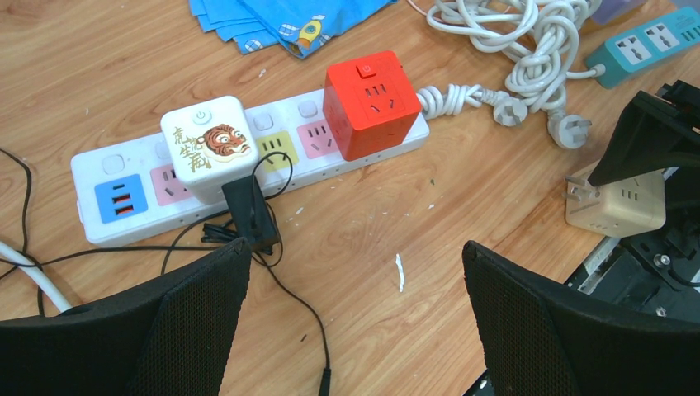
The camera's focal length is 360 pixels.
Q1. Should the gripper head left in the camera's view if it wants to get sideways closer to the white power strip?
A1. yes

Q2. Which of the image's two halves, right or left, should you print if you want the tiger cube located at (212, 148) in the print?
A2. left

Q3. Would a small leftward shift of the gripper, as seen by the wrist camera, take it toward or away from the tiger cube located at (212, 148)?
A3. toward

Q4. Relative to the gripper in the camera image, which side does the white power strip leave unoccupied, right or left?
A4. right

